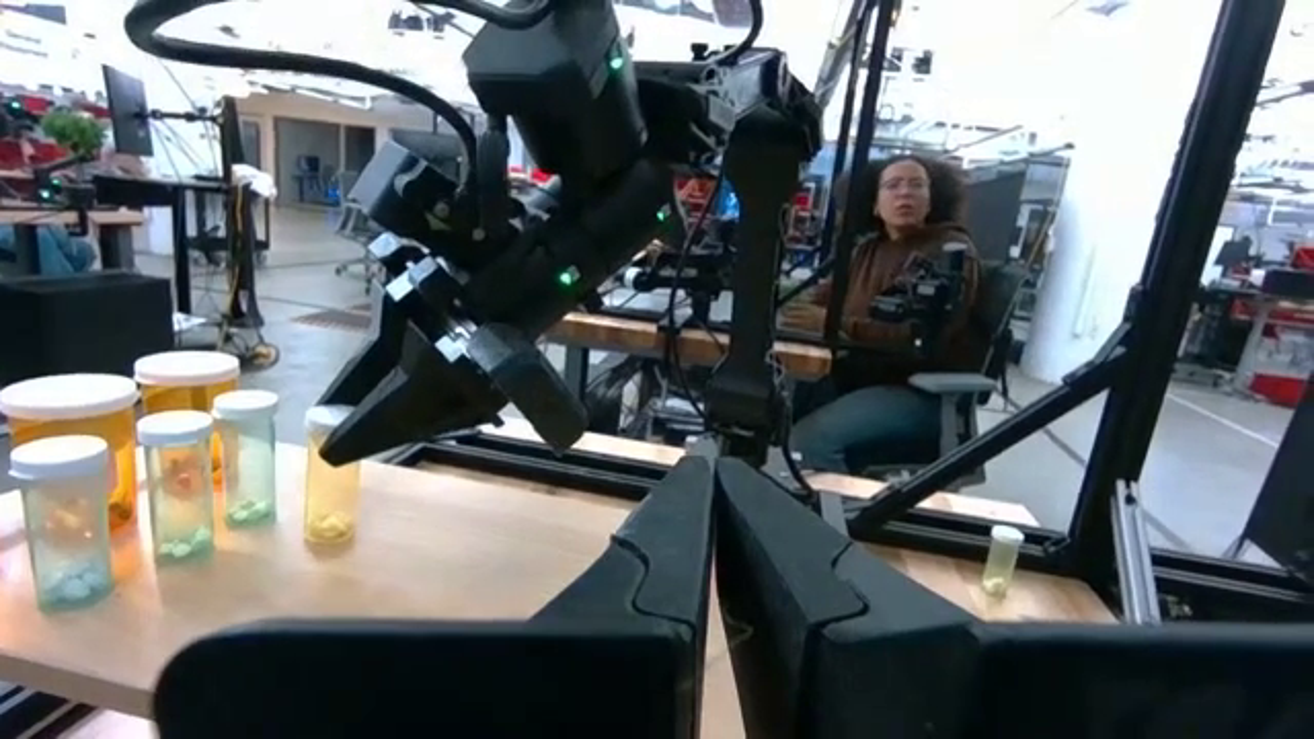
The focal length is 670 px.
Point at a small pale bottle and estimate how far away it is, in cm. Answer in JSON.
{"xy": [243, 407], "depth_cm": 30.5}
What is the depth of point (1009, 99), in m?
4.484
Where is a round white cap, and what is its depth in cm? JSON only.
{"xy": [171, 368], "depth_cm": 33.1}
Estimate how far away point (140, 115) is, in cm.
333.3
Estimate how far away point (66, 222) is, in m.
2.869
